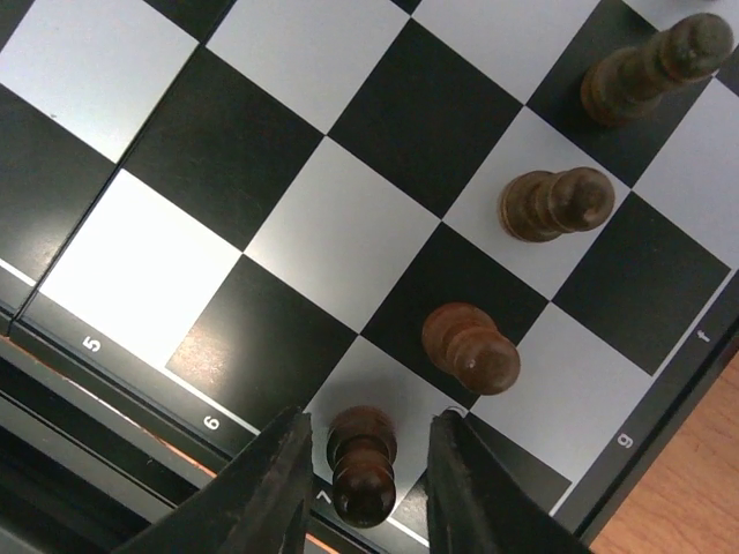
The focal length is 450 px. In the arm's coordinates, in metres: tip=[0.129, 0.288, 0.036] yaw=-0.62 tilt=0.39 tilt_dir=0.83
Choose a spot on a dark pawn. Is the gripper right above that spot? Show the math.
Dark pawn: pixel (363, 447)
Spot straight below the gripper: (375, 436)
Error right in the image ≈ -0.002 m
Error up in the image ≈ -0.002 m
Image right, in the arm's axes = (cos(yaw), sin(yaw)) = (cos(-0.62), sin(-0.62)) = (0.814, -0.581)
Image up, in the arm's axes = (-sin(yaw), cos(yaw)) = (0.581, 0.814)
Move = error right × image right + error up × image up = -0.002 × (0.814, -0.581) + (-0.002) × (0.581, 0.814) = (-0.003, 0.000) m
Target = tip + move = (0.129, 0.288) + (-0.003, 0.000) = (0.126, 0.288) m
Length of the move = √((-0.003)² + 0.000²) = 0.003 m
Lined up (within 0.02 m)? 0.003 < 0.02, so yes
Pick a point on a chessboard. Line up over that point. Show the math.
Chessboard: pixel (252, 187)
Spot straight below the gripper: (375, 436)
Error right in the image ≈ -0.028 m
Error up in the image ≈ 0.053 m
Image right, in the arm's axes = (cos(yaw), sin(yaw)) = (cos(-0.62), sin(-0.62)) = (0.814, -0.581)
Image up, in the arm's axes = (-sin(yaw), cos(yaw)) = (0.581, 0.814)
Move = error right × image right + error up × image up = -0.028 × (0.814, -0.581) + 0.053 × (0.581, 0.814) = (0.008, 0.059) m
Target = tip + move = (0.129, 0.288) + (0.008, 0.059) = (0.137, 0.347) m
Length of the move = √(0.008² + 0.059²) = 0.060 m
Already lined up (within 0.02 m)? 0.060 ≥ 0.02, so no
